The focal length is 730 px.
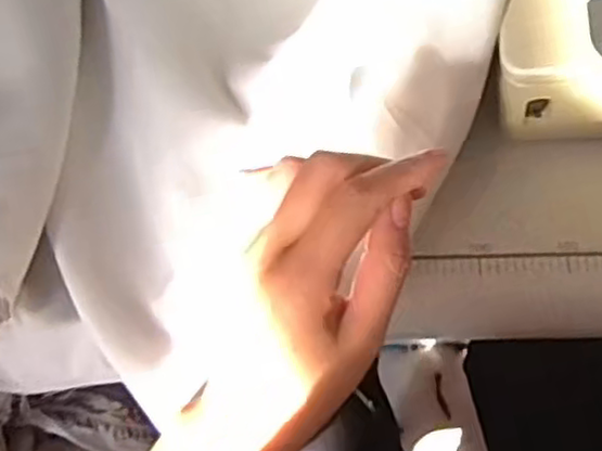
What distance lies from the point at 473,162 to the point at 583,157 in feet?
0.219

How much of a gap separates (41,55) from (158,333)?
0.175 m

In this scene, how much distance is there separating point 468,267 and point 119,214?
0.667ft

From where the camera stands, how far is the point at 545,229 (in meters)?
0.423

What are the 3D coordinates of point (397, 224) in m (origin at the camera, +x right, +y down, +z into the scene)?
(0.040, -0.001, 0.292)

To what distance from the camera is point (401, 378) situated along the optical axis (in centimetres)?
110.9

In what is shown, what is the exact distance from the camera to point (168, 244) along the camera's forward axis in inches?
16.72

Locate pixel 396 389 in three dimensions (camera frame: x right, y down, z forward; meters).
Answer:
(0.147, 0.240, 1.106)

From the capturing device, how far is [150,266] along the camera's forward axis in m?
0.434

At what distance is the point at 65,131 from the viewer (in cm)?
44.5

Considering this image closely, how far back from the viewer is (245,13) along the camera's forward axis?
0.425m

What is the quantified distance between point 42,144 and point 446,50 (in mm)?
239

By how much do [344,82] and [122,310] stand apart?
18.0cm

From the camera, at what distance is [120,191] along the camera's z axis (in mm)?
436

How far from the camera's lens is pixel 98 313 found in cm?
43.4

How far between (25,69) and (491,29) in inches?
10.50

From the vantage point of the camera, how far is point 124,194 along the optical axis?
435mm

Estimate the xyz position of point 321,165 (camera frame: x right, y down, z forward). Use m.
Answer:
(0.009, -0.025, 0.288)
